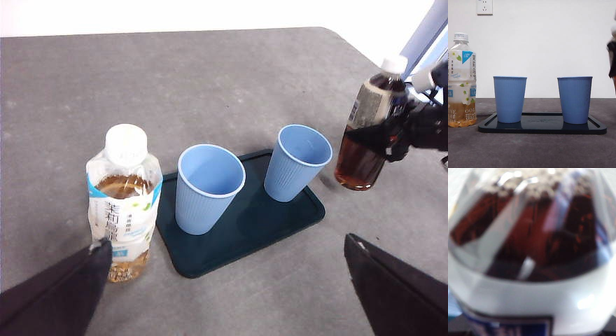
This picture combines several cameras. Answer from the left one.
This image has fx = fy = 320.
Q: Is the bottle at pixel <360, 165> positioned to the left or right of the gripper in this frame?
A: The bottle at pixel <360, 165>? right.
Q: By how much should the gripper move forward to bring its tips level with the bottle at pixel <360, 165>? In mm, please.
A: Roughly 378 mm.
